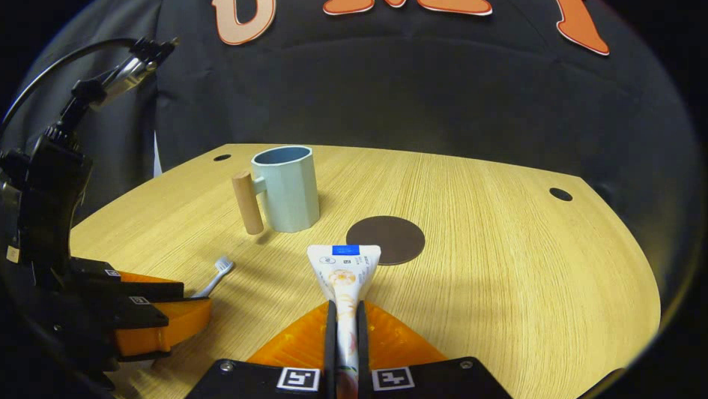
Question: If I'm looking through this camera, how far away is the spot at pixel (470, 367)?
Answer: about 5.8 cm

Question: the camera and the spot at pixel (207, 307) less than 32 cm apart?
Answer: yes

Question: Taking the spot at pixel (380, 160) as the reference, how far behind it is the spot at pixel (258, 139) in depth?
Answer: about 19.0 cm

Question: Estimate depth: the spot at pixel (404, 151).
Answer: about 51.9 cm

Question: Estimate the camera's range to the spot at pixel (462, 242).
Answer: about 24.9 cm

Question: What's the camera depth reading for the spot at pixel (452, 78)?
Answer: about 38.5 cm

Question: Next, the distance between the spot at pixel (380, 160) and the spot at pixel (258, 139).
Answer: about 40.7 cm

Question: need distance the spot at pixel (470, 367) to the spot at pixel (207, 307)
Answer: about 20.0 cm

